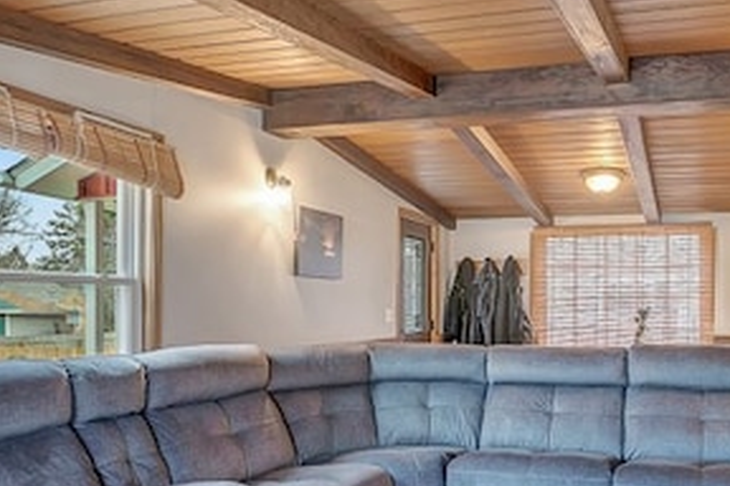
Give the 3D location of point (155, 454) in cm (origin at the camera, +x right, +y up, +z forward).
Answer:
(-82, -86, 311)

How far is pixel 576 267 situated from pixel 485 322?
1.14m

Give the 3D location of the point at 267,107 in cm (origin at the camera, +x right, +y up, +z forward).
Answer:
(-56, 82, 482)

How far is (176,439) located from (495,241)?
520 centimetres

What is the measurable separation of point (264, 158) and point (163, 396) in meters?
2.05

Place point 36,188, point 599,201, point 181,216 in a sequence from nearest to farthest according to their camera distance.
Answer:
point 36,188, point 181,216, point 599,201

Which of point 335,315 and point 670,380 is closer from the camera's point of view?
point 670,380

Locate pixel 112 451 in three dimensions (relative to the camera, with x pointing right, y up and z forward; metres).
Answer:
(-0.93, -0.80, 2.94)

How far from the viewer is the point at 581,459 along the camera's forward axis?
351cm

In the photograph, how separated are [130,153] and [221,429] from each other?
4.58 feet

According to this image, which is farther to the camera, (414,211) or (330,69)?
(414,211)

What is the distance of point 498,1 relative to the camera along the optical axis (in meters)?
3.12

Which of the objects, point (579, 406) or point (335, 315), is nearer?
point (579, 406)

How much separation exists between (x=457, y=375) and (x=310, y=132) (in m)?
1.77

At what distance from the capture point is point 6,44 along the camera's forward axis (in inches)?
131

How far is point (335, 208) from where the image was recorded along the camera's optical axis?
18.9 feet

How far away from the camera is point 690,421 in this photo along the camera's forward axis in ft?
11.8

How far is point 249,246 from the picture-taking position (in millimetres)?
4765

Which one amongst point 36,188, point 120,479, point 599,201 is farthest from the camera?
point 599,201

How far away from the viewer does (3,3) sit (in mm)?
3257

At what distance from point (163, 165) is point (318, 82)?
1.09 m

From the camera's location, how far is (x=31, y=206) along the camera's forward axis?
3532 millimetres

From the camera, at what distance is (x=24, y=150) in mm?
3317
